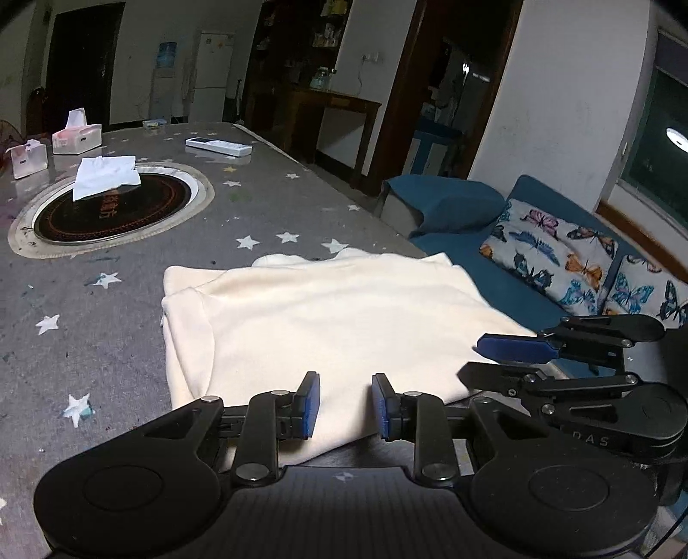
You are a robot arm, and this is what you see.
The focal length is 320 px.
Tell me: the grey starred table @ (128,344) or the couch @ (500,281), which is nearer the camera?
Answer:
The grey starred table.
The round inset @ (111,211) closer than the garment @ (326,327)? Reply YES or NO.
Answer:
NO.
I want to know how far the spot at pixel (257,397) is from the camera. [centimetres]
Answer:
Roughly 10.3 centimetres.
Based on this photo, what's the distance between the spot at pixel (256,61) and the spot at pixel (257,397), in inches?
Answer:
Roughly 196.8 inches.
